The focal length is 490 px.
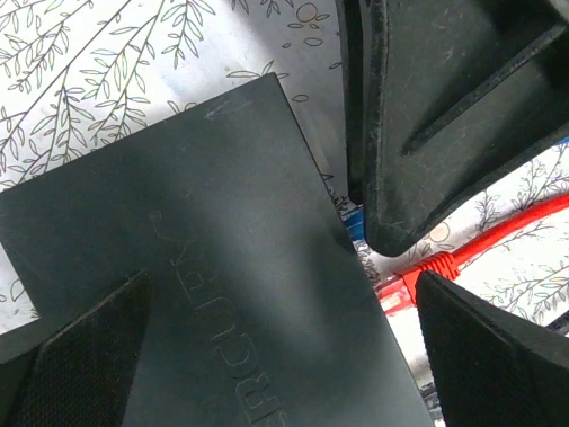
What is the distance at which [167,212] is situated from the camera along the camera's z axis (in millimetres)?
153

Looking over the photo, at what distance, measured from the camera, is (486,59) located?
12.3 cm

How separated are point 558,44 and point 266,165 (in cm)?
8.6

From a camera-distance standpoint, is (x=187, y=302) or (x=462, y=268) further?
(x=462, y=268)

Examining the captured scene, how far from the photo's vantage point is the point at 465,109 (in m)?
0.126

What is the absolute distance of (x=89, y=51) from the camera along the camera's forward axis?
173 mm

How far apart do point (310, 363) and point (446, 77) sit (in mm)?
97

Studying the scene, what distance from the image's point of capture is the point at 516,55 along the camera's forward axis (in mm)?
117

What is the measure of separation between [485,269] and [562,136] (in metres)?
0.081

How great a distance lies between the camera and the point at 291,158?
0.156 metres

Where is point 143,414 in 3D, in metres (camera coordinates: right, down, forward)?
(-0.045, 0.064, 0.154)

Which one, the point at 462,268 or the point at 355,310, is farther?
the point at 462,268

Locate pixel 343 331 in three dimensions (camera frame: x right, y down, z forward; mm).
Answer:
(19, 39, 160)

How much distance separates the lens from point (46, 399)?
0.086 metres

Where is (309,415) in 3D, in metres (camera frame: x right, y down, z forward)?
(0.008, 0.067, 0.160)

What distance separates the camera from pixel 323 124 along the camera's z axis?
0.183 meters

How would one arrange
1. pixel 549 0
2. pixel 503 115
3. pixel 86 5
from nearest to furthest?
pixel 549 0 → pixel 503 115 → pixel 86 5

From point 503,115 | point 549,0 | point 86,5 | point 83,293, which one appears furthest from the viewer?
point 86,5

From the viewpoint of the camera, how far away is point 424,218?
14.3 centimetres

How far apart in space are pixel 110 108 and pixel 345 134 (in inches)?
3.40

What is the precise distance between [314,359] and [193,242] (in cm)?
5.5

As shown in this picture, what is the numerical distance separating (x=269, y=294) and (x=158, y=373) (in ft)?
0.142

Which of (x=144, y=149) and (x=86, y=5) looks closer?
(x=144, y=149)
